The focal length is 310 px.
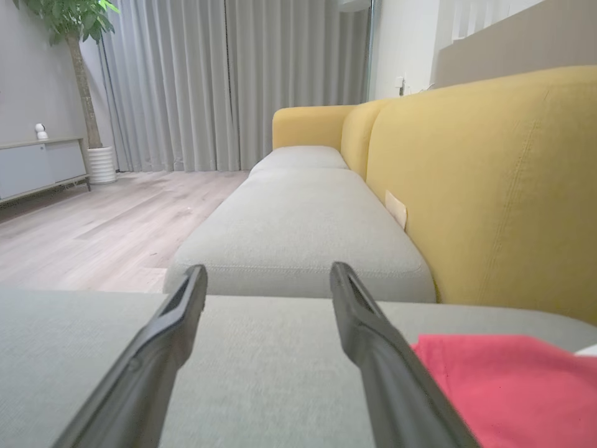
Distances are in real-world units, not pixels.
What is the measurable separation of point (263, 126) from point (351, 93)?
102.3 centimetres

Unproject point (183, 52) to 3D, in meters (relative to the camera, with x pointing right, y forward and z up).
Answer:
(-1.263, 3.372, 1.885)

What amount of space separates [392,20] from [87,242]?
2.604m

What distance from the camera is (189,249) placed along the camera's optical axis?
25.78 inches

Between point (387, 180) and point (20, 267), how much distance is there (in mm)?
1657

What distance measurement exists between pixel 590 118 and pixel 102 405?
0.597m

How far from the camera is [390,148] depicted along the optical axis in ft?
3.761

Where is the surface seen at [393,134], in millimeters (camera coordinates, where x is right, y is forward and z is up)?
(322, 1114, 305)

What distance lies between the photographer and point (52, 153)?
2272 mm

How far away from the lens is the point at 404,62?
2.091 metres

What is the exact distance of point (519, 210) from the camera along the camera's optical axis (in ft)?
1.590

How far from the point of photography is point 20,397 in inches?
9.16

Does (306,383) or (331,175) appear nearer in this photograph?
(306,383)

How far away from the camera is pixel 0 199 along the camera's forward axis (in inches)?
71.95

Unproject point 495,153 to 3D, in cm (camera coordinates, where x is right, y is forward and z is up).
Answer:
(30.2, 51.1, 10.8)

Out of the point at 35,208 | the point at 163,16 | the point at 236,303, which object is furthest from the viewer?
the point at 163,16

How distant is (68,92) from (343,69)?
281.8 centimetres

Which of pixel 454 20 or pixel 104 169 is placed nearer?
pixel 454 20

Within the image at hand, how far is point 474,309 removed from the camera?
0.438 metres

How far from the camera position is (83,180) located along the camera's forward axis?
2935 mm

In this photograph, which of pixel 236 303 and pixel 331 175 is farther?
pixel 331 175

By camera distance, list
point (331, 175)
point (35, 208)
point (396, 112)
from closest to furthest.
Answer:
point (396, 112) → point (331, 175) → point (35, 208)

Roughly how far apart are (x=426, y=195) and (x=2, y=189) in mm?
2534
